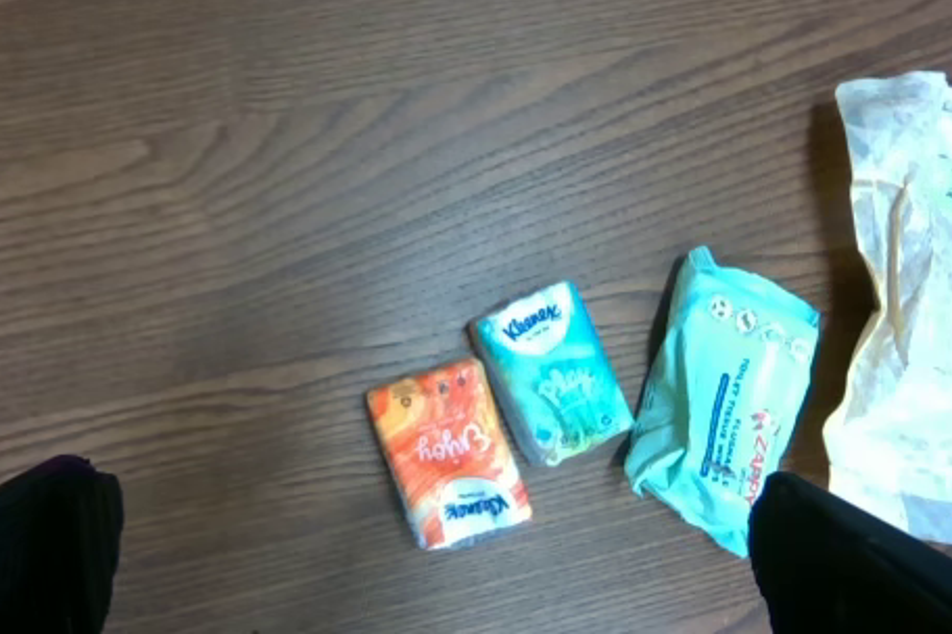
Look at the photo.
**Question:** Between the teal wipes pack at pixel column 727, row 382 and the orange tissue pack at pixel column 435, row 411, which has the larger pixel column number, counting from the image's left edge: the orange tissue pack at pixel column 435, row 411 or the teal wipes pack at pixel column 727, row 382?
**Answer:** The teal wipes pack.

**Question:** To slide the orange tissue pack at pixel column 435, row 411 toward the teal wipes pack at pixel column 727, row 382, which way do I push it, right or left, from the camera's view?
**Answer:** Right.

